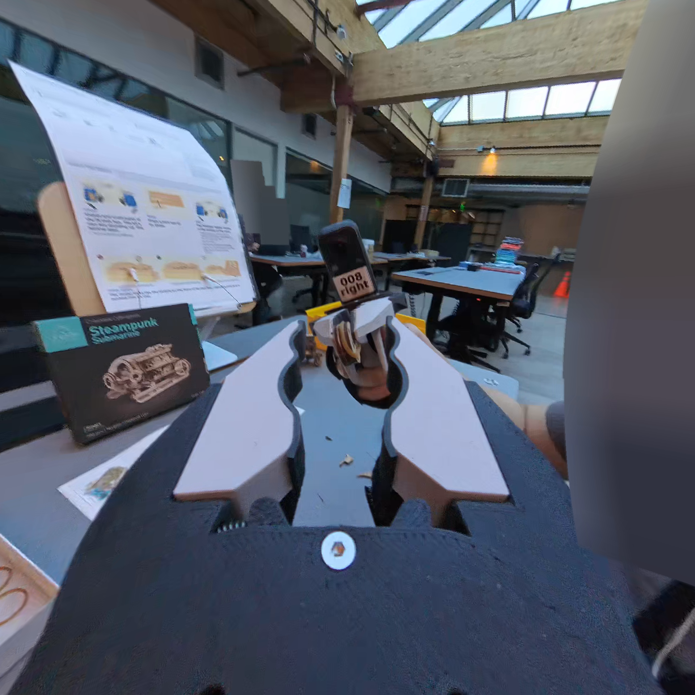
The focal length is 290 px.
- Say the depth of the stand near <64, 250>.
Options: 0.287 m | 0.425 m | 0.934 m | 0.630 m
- 0.425 m
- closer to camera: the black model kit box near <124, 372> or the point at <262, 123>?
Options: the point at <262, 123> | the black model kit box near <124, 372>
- the black model kit box near <124, 372>
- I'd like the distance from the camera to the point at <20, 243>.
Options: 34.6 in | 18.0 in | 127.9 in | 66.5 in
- 34.6 in
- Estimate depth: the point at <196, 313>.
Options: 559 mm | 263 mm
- 559 mm
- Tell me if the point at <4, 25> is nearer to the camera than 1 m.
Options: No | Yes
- No
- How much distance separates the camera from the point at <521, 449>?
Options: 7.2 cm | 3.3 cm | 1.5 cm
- 7.2 cm
